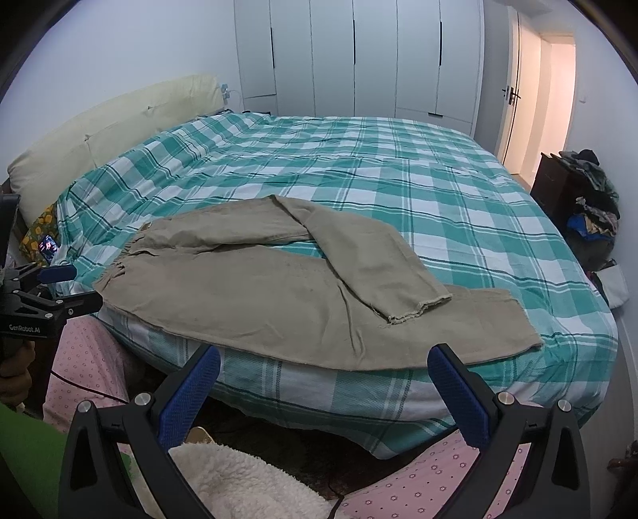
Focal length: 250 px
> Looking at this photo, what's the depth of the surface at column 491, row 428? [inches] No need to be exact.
It's about 2 in away.
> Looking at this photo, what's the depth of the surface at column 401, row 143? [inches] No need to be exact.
It's about 39 in away.
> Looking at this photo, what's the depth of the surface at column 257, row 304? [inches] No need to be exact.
It's about 15 in away.
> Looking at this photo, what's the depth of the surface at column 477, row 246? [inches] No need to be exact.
It's about 19 in away.
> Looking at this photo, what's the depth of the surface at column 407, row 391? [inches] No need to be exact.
It's about 11 in away.
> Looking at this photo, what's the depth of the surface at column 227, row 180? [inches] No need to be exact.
It's about 31 in away.
